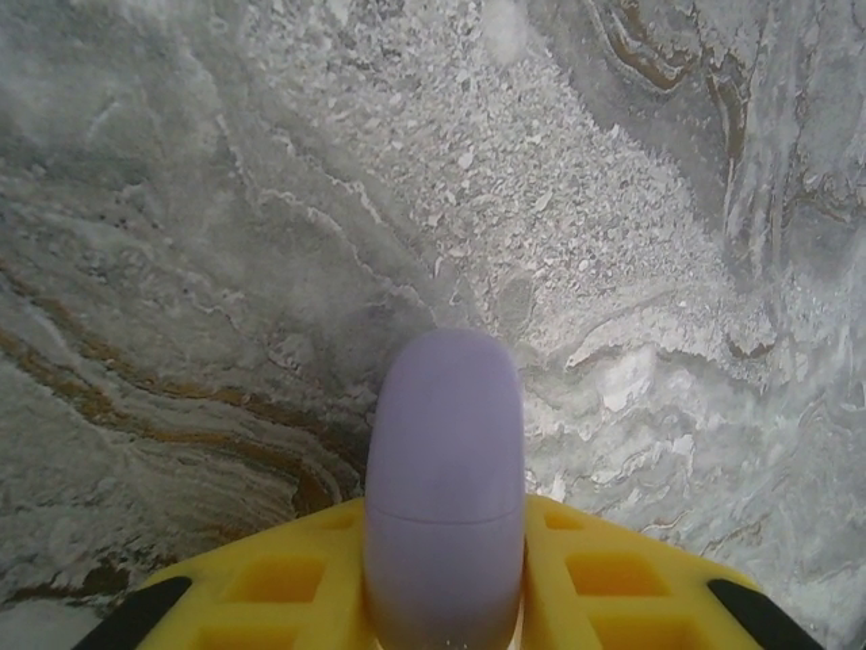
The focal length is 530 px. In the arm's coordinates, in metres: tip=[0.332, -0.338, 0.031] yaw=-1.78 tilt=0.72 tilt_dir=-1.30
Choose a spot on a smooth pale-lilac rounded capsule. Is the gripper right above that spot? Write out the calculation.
Smooth pale-lilac rounded capsule: pixel (444, 475)
Going straight down, the gripper lands at: (401, 496)
Error right in the picture ≈ -0.014 m (as if seen from straight overhead; perspective puts the point's pixel right of the landing spot)
Error up in the picture ≈ 0.019 m
Picture right, in the arm's axes = (cos(yaw), sin(yaw)) = (cos(-1.78), sin(-1.78)) = (-0.208, -0.978)
Picture up, in the arm's axes = (-sin(yaw), cos(yaw)) = (0.978, -0.208)
Move = error right × picture right + error up × picture up = -0.014 × (-0.208, -0.978) + 0.019 × (0.978, -0.208) = (0.021, 0.010) m
Goal = tip + move = (0.332, -0.338) + (0.021, 0.010) = (0.353, -0.328) m
Distance to move = √(0.021² + 0.010²) = 0.023 m
Lined up (within 0.02 m)? 0.023 ≥ 0.02, so no
